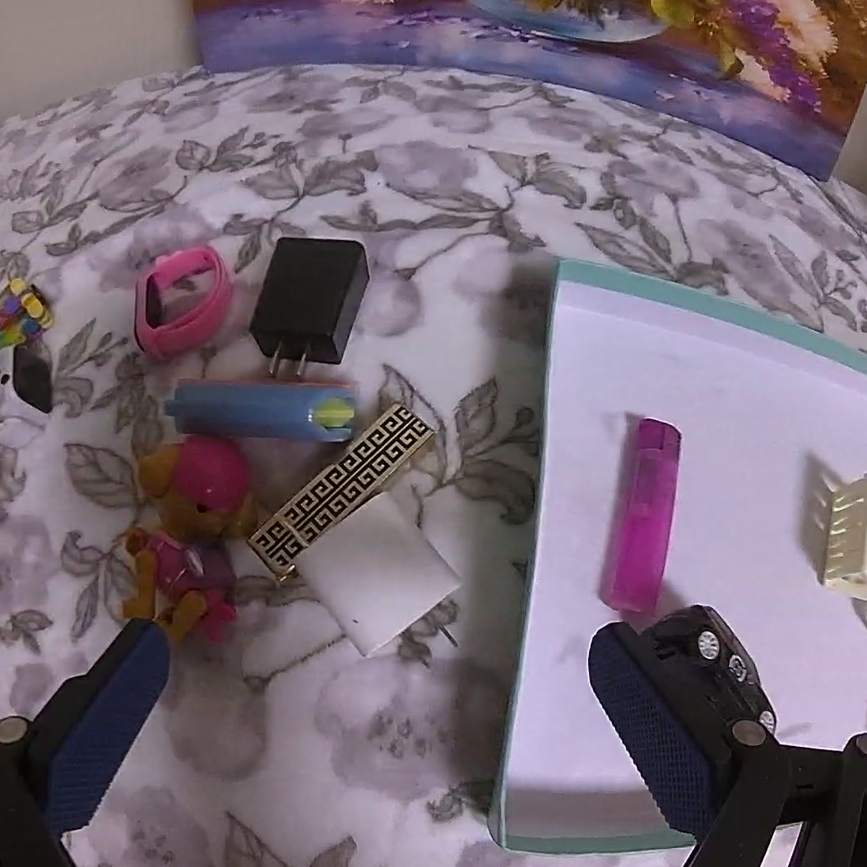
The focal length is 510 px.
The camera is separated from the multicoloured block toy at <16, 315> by 0.22 metres.
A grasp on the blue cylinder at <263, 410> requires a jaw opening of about 0.02 metres.
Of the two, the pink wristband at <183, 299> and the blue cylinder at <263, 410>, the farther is the pink wristband.
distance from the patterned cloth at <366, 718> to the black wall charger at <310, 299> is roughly 0.17 metres
